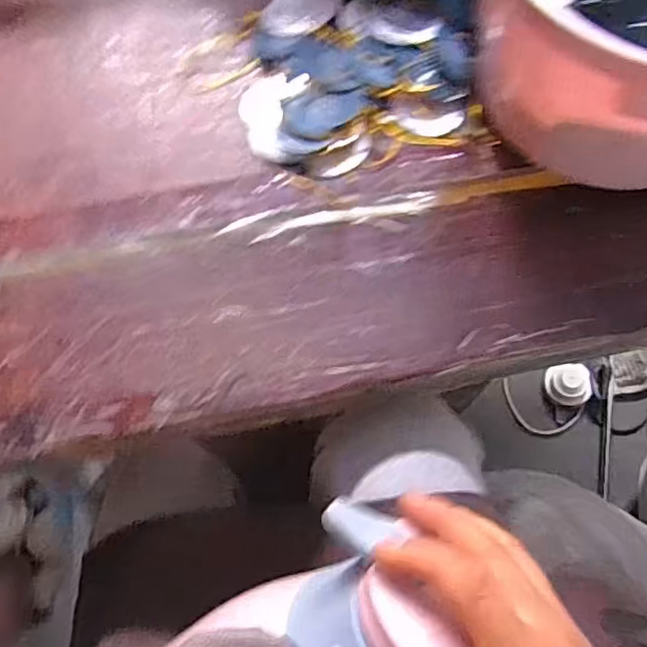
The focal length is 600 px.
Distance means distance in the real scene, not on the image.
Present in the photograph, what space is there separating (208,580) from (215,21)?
0.45m

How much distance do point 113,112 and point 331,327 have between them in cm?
23.6

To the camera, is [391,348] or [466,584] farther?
[391,348]

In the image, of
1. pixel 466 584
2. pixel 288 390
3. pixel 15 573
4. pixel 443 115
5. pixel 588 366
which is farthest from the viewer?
pixel 588 366

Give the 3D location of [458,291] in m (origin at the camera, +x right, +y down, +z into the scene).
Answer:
(0.093, -0.022, 0.398)

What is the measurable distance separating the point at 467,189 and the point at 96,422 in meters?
0.29

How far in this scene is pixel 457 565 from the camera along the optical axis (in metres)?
0.24

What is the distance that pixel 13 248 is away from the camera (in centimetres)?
42.9

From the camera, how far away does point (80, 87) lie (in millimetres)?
469

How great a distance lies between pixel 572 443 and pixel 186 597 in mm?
800

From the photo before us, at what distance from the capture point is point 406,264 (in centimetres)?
40.9

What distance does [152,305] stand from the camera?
0.41 metres

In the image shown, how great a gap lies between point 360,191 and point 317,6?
0.17 meters

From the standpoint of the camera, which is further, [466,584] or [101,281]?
[101,281]

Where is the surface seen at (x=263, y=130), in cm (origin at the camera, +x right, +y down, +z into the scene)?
(-4.2, -14.2, 44.3)

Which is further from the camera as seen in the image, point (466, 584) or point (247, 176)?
point (247, 176)

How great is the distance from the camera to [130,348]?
1.310 ft

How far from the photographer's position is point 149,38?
0.48 metres

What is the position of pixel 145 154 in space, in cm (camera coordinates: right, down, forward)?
(-12.7, -12.4, 44.7)

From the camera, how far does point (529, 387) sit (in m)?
1.07

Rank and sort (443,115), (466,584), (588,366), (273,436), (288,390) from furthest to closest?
(588,366), (273,436), (443,115), (288,390), (466,584)

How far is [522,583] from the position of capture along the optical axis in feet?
0.83

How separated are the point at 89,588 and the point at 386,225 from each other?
0.36m
